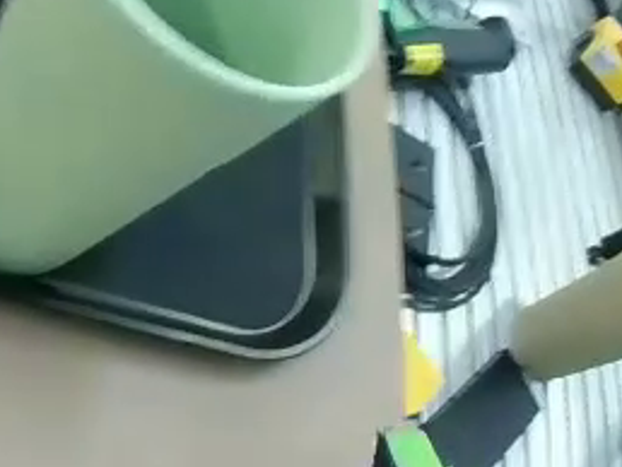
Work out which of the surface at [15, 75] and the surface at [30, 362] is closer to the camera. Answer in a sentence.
Out of the surface at [15, 75] and the surface at [30, 362], closest to the camera is the surface at [15, 75].
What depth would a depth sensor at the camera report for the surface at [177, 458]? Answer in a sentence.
The depth at the surface at [177, 458] is 32.2 cm.
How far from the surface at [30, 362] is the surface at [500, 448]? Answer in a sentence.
The direct distance between the surface at [500, 448] and the surface at [30, 362] works out to 43.1 cm.
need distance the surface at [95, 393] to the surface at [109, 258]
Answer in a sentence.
The vector from the surface at [95, 393] to the surface at [109, 258] has a length of 5.3 cm.
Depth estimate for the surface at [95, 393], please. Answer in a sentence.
The estimated depth of the surface at [95, 393] from the camera is 31.1 cm.
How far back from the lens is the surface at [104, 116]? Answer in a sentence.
The camera is separated from the surface at [104, 116] by 19.8 cm.
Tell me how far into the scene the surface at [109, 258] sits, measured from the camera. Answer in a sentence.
In this image, the depth of the surface at [109, 258] is roughly 33.1 cm.
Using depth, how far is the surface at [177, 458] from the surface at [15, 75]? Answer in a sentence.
The surface at [177, 458] and the surface at [15, 75] sit about 17.0 cm from each other.
